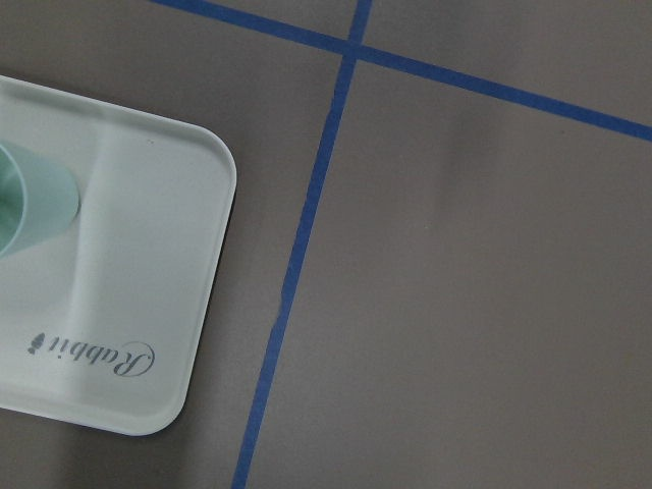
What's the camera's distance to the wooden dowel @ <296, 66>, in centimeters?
I can't answer that: there isn't a wooden dowel in the photo.
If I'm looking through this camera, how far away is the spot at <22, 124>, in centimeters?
Around 32.1 cm
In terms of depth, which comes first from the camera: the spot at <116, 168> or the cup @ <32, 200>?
The cup @ <32, 200>
